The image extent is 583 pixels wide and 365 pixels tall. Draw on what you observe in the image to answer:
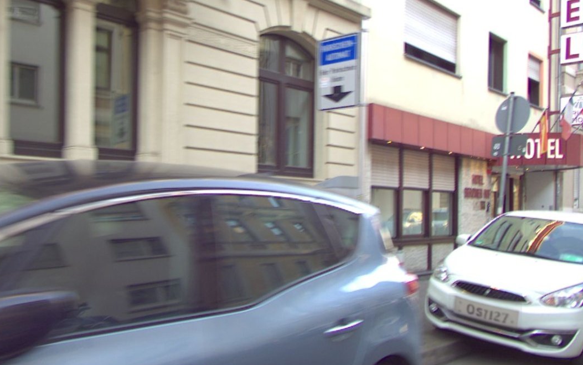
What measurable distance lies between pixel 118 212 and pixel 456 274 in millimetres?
5210

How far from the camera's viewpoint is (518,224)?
8.04 meters

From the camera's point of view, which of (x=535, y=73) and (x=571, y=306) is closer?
(x=571, y=306)

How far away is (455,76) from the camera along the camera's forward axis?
41.5 ft

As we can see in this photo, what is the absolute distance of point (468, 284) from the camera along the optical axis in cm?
627

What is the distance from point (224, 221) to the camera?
2183 mm

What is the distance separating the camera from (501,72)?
15.3m

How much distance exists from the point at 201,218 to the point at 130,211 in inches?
11.3

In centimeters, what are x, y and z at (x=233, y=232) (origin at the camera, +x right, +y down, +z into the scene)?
(-23, 19, 220)

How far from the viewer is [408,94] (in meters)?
11.2

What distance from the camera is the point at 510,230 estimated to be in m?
8.08

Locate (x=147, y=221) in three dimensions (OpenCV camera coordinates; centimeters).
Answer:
(-53, 14, 198)

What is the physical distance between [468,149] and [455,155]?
0.40m

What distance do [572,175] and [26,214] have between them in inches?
757

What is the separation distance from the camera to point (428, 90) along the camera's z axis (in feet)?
38.6

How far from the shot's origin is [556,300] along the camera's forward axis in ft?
19.4

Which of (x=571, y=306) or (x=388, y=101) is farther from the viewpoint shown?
(x=388, y=101)

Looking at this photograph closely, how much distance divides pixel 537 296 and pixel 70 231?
5.32 m

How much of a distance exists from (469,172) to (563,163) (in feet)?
11.6

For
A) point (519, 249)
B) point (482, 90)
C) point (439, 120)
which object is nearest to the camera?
point (519, 249)

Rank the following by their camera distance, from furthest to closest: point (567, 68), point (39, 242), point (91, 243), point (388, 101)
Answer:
1. point (567, 68)
2. point (388, 101)
3. point (39, 242)
4. point (91, 243)

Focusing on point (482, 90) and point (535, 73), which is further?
point (535, 73)

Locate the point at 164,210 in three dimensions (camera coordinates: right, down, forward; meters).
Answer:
(-0.49, 0.10, 2.06)
